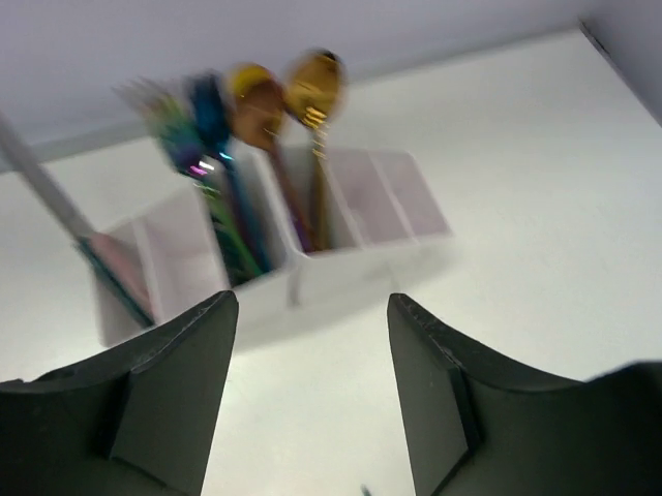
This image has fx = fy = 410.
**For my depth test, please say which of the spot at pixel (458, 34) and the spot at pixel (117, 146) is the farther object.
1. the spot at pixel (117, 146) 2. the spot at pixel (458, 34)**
2

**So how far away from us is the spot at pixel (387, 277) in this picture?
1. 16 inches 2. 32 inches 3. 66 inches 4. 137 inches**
1

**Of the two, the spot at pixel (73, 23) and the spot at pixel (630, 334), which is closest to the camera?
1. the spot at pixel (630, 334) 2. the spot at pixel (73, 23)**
2

